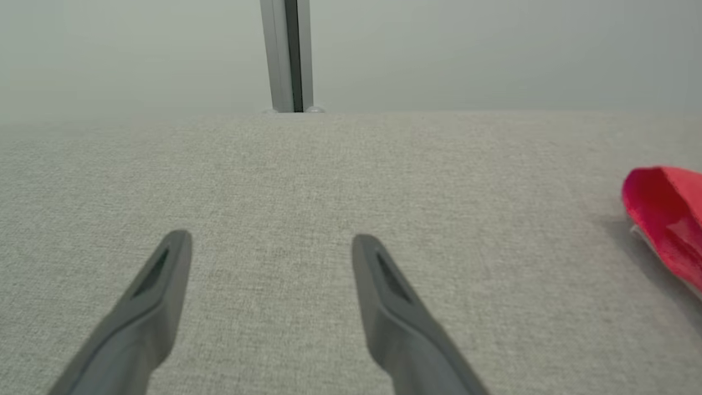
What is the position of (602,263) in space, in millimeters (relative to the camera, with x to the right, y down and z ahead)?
(119, 32, 214)

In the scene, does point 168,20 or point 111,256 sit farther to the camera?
point 168,20

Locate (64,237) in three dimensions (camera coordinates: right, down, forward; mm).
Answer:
(-174, 23, 221)

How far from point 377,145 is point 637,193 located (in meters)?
0.161

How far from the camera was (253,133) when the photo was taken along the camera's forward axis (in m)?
0.351

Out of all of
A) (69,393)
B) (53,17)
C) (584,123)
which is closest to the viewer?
(69,393)

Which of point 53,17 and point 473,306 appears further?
point 53,17

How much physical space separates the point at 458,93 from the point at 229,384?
0.617m

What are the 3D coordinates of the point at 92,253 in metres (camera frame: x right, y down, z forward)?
(-0.146, 0.031, 0.210)

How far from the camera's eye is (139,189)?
0.264m

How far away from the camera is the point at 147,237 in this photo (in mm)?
221

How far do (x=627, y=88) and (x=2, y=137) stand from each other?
0.823 meters

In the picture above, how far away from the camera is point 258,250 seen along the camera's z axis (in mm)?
213

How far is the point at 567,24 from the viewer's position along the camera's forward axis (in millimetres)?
628

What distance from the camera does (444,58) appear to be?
0.652m

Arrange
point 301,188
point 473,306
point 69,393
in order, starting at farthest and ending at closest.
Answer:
point 301,188, point 473,306, point 69,393

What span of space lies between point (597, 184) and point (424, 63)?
429 mm

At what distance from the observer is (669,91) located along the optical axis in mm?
673

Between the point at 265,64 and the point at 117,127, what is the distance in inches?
12.80

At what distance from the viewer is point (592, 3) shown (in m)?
0.613

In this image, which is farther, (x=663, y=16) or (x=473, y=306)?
(x=663, y=16)

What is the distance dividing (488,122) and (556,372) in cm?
24.1

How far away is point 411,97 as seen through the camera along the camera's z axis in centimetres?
68.5
